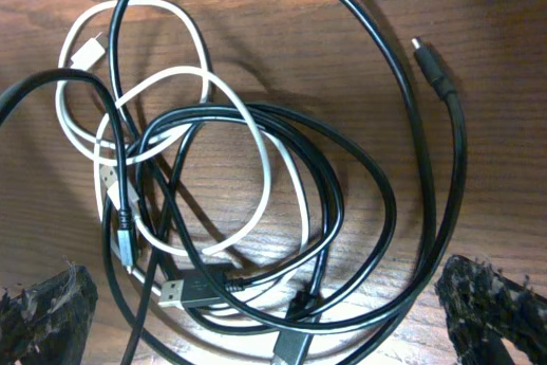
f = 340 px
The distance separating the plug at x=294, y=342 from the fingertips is 7.5 centimetres.
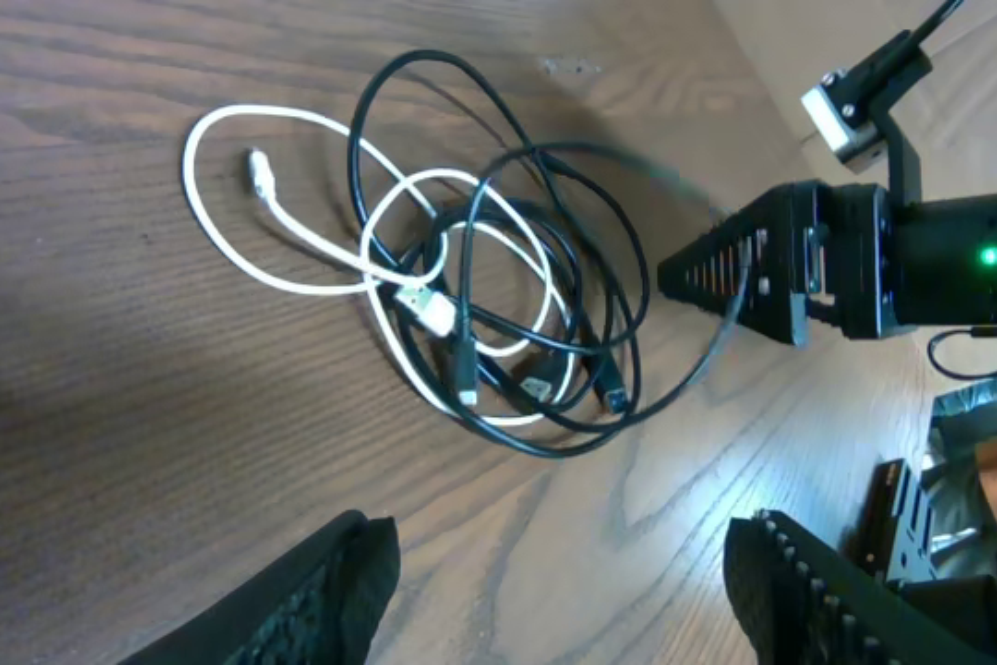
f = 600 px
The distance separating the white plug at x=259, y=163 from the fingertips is 20.0 centimetres.
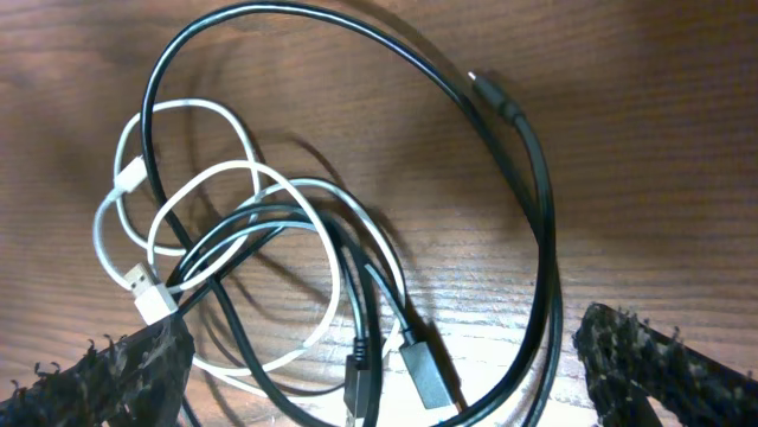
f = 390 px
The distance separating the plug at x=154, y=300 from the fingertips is 13.2 centimetres.
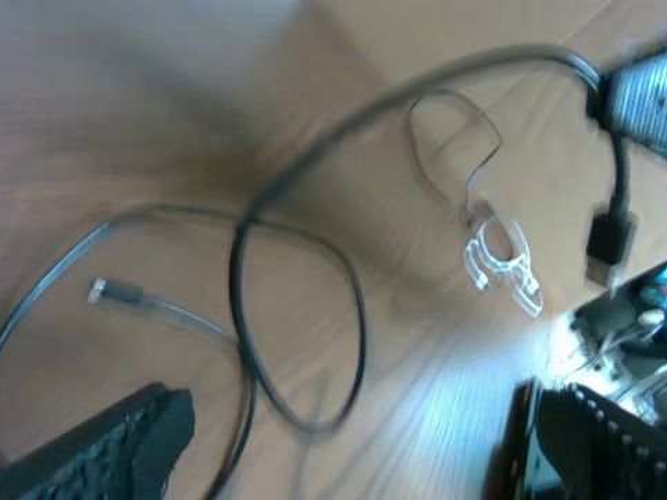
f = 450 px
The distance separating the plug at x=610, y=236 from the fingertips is 11.4 centimetres.
